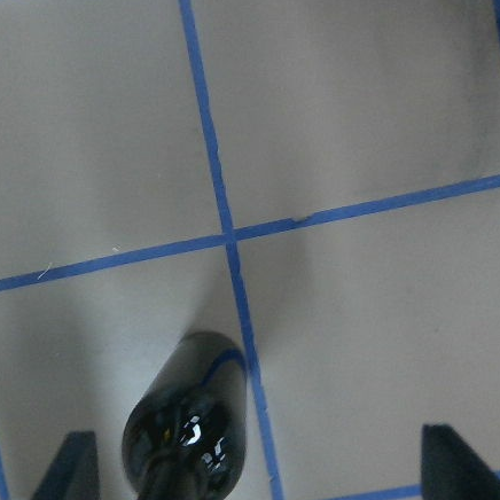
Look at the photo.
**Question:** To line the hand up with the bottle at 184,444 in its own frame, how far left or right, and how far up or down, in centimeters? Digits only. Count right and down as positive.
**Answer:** -2.9, 5.8

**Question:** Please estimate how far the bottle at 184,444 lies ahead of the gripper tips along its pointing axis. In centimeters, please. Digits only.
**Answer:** 11.5

